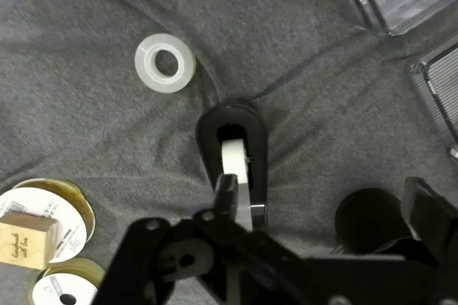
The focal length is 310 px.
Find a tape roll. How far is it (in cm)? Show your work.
Location: (164, 84)
Endpoints: (146, 85), (182, 41)
Apparent size = sqrt((182 - 146)^2 + (85 - 41)^2) = 57 px
True size ≈ 5.3 cm
Distance = focal length * true size / apparent size = 310 * 5.3 / 57 = 28.8 cm
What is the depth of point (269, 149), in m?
0.339
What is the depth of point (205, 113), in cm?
26.0
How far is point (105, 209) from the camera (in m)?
0.360
